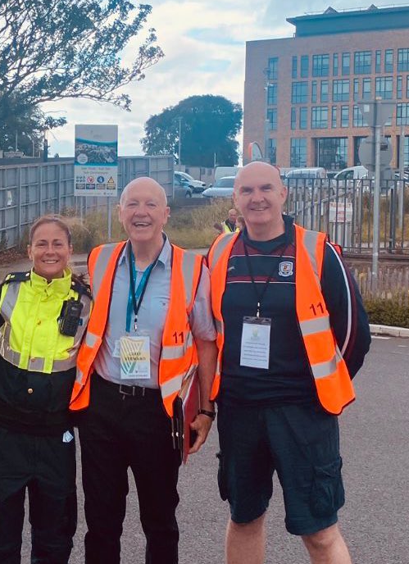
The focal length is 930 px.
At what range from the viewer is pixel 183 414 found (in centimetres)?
366

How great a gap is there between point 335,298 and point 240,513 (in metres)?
0.95

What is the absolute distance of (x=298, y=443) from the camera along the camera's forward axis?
3622mm

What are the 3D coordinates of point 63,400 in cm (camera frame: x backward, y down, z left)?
(-371, 47, 56)

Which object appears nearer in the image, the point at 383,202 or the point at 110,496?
the point at 110,496

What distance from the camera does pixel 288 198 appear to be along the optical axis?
20398mm

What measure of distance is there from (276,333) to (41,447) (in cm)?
104

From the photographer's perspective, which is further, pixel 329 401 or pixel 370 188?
pixel 370 188

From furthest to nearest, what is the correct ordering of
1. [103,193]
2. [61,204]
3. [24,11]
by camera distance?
[24,11] > [61,204] > [103,193]

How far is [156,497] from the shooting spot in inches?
148

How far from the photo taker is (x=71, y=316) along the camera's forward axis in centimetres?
373

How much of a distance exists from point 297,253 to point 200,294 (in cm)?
43

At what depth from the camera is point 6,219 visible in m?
22.7

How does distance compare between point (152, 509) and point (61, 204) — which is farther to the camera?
point (61, 204)

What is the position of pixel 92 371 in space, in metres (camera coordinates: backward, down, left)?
(-3.77, 0.36, 0.45)

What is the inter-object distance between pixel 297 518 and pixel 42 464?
3.34 feet

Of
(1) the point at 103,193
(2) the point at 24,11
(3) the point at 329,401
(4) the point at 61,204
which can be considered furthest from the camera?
(2) the point at 24,11

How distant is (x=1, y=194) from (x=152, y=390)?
19.6 meters

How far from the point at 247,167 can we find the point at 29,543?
2.38 metres

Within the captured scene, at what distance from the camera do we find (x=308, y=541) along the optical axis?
3.66 meters

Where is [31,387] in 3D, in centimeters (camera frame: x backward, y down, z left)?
(-367, 41, 68)

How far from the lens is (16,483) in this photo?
3.70m

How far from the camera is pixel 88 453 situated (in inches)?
148
